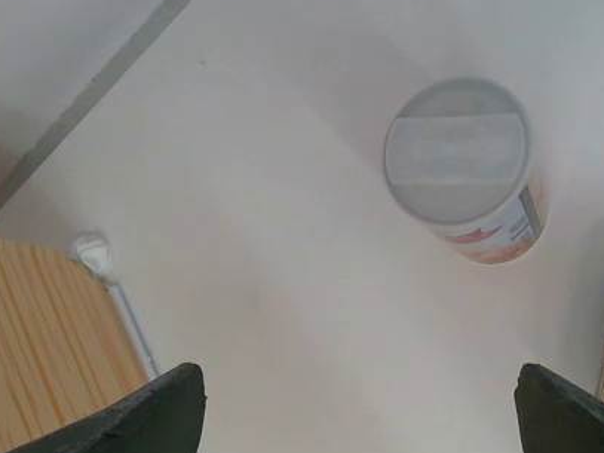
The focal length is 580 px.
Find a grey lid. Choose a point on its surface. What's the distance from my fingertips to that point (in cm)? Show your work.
Where the fingertips would meet: at (359, 374), depth ≈ 14.9 cm
Grey lid: at (459, 138), depth ≈ 24.6 cm
Forward = object depth - fingertip depth = 24.6 - 14.9 = 9.7 cm
Right of the fingertips ≈ 4.1 cm
Down from the fingertips ≈ -8.9 cm
Distance = sqrt(forward^2 + right^2 + down^2) = sqrt(9.7^2 + 4.1^2 + (-8.9)^2) = 13.8 cm
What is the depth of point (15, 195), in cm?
50.6
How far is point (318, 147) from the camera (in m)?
0.406
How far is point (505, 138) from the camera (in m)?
0.239
